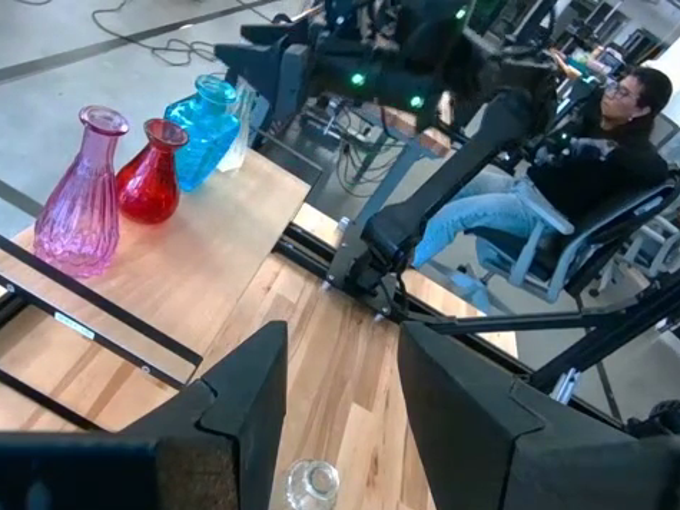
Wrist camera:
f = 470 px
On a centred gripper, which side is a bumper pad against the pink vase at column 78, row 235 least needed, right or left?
Right

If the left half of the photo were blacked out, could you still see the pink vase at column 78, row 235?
No

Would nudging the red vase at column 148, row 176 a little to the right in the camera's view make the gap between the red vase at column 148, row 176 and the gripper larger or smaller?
Smaller

